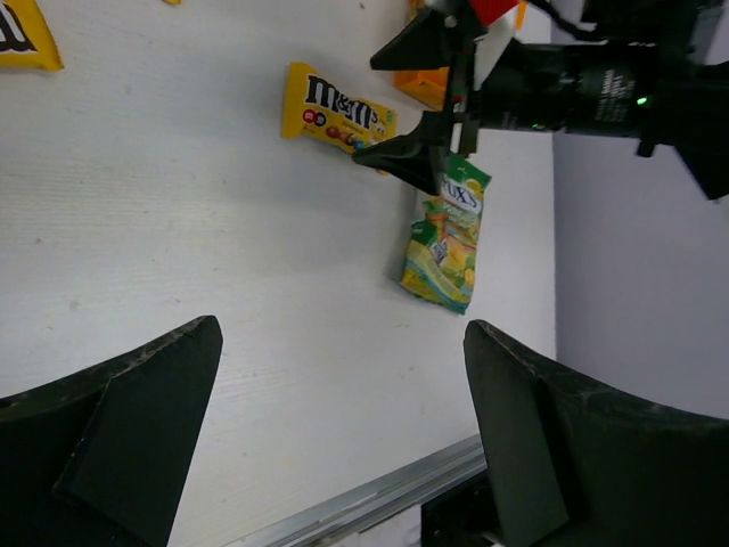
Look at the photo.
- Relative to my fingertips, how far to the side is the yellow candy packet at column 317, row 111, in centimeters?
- Looks like 2.9 cm to the left.
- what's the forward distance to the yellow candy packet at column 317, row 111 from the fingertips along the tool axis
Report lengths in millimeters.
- The yellow candy packet at column 317, row 111: 266 mm.
